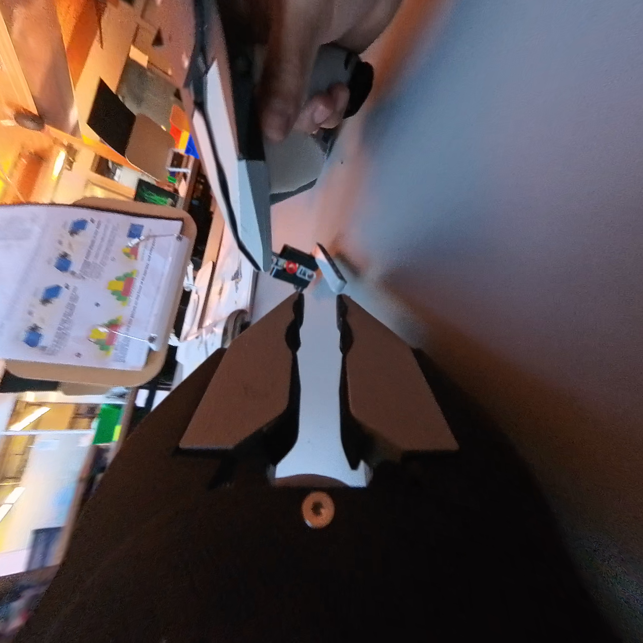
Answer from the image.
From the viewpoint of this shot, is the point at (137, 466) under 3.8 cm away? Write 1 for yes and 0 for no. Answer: 0
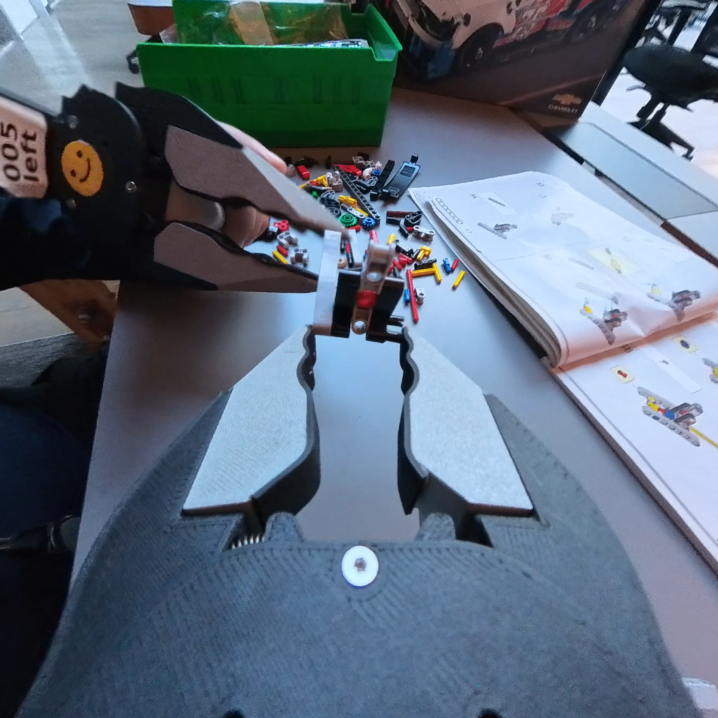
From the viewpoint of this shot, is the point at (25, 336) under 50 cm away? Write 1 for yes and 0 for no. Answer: 0
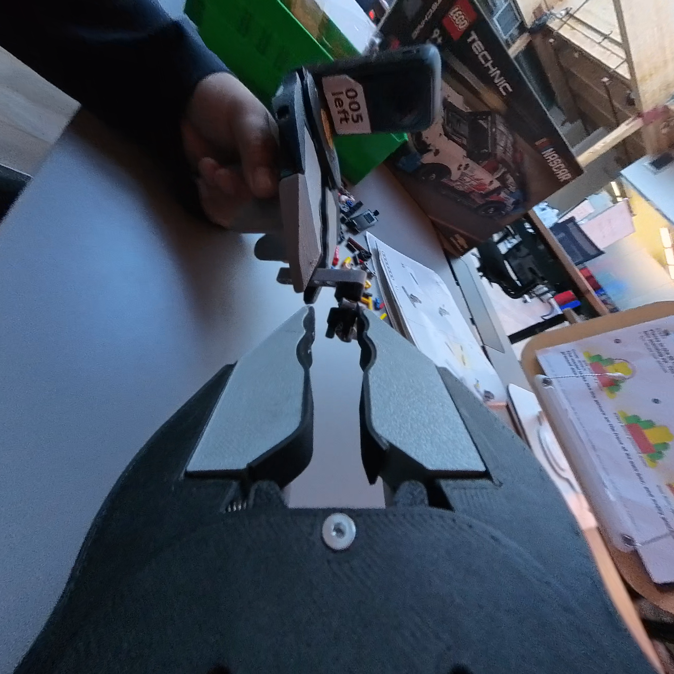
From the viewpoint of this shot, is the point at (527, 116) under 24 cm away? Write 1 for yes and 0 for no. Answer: 0
